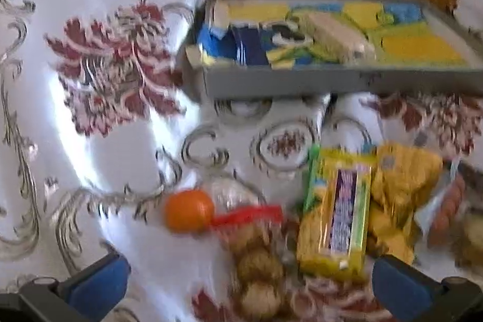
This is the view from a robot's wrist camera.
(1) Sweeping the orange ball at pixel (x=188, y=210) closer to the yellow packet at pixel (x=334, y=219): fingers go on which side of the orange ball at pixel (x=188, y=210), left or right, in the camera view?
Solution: Left
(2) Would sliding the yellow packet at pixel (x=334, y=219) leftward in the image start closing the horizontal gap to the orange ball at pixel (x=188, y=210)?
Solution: Yes
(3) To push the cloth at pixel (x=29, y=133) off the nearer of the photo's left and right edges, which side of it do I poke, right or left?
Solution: Right
